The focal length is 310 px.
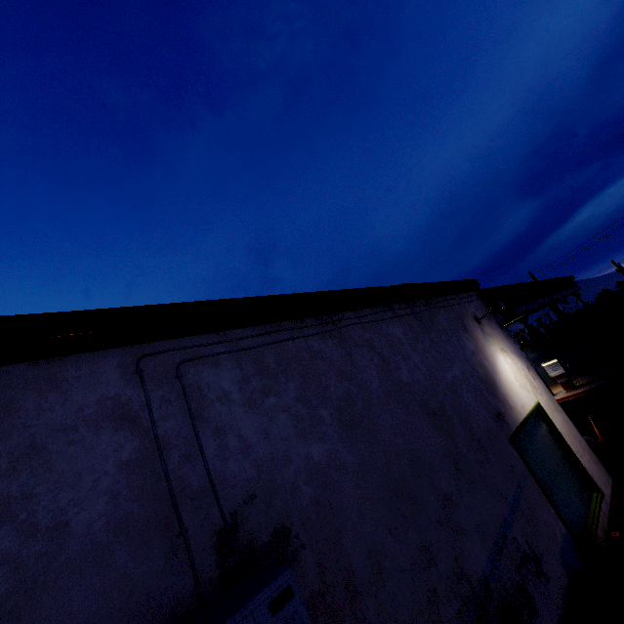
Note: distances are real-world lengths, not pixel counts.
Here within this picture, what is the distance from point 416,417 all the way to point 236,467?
6.92 ft

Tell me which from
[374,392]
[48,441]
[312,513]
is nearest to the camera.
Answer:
[48,441]

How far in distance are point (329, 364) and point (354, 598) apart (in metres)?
1.73

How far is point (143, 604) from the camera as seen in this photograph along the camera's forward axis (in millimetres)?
1525

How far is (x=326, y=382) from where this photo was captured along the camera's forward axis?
2954 millimetres

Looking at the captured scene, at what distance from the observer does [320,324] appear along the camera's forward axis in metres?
3.32

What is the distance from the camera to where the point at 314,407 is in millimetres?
2723

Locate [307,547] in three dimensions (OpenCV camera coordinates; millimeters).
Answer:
(-33, 1588, 2083)

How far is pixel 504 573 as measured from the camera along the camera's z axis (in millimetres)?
2930

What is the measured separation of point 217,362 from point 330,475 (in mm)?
1259

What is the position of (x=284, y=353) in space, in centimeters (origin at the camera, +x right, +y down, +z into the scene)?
(-25, 40, 285)

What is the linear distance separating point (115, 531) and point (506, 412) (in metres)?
4.92

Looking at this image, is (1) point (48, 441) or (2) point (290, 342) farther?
(2) point (290, 342)

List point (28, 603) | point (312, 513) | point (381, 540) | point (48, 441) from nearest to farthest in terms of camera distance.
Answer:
point (28, 603) < point (48, 441) < point (312, 513) < point (381, 540)

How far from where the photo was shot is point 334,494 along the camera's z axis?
7.86 feet

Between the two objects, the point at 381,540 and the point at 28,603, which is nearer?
the point at 28,603

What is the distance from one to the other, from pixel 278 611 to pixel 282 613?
0.08 ft

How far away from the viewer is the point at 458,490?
317cm

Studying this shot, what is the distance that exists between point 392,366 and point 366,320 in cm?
62

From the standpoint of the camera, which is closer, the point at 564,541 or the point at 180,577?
the point at 180,577

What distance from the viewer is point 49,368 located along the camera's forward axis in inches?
71.6

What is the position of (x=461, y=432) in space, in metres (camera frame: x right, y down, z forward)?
(1.79, 1.46, 3.73)

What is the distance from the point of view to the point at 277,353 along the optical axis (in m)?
2.81
